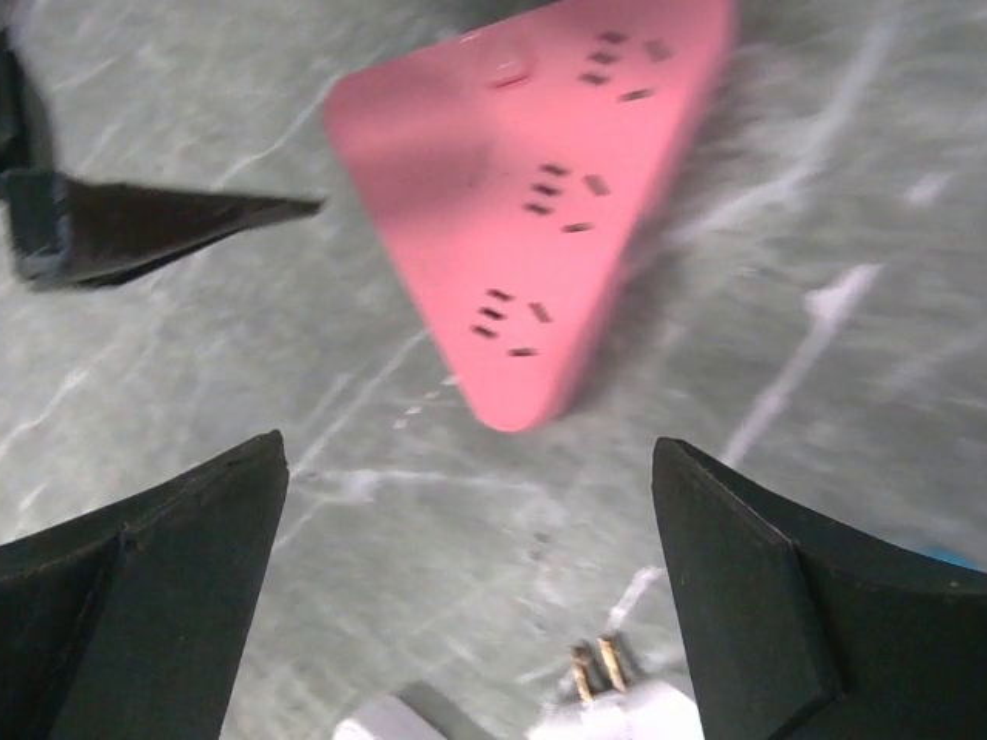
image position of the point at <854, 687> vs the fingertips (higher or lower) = Lower.
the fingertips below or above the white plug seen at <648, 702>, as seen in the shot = Above.
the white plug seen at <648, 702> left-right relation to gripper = Right.
